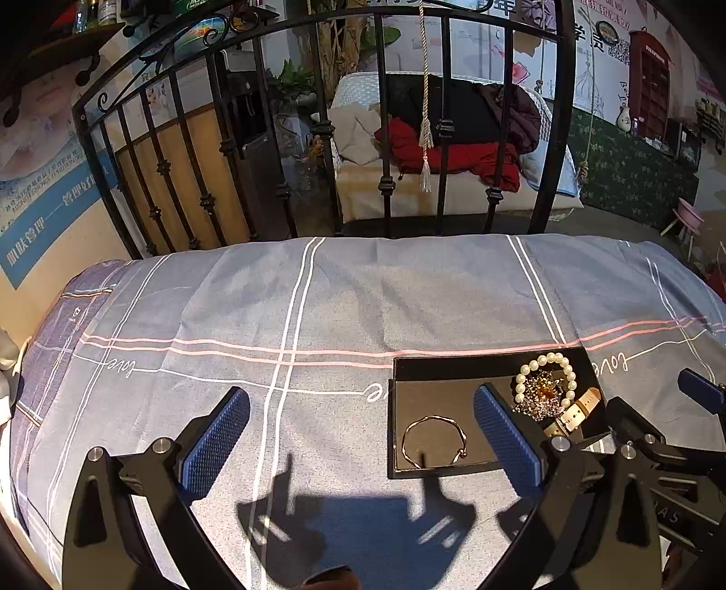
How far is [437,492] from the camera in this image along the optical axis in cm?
17.9

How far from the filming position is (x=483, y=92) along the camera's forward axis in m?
0.893

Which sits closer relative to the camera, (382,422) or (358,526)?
(358,526)

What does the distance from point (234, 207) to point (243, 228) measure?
63mm

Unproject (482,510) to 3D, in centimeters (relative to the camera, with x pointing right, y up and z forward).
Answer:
(9.6, -16.2, 16.2)

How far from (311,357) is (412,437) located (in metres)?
0.126

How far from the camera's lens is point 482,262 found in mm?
355

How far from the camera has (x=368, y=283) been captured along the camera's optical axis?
0.331 meters

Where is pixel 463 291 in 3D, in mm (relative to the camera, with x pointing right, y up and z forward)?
(123, 19, 322)

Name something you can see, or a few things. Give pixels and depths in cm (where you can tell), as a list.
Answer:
- pearl bracelet (543,361)
- beige strap (574,410): 15.6 cm
- wall (40,236)
- thin metal bangle (434,440)

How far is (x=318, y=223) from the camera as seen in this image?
1.438m

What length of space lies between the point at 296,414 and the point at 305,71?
6.522 ft

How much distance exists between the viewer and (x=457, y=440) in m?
0.209

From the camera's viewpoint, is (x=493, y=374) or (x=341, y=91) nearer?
(x=493, y=374)

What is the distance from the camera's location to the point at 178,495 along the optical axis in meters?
0.043

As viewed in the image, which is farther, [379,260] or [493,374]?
[379,260]

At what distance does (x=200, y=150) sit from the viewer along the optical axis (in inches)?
19.54

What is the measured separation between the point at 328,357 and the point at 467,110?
117.2 cm
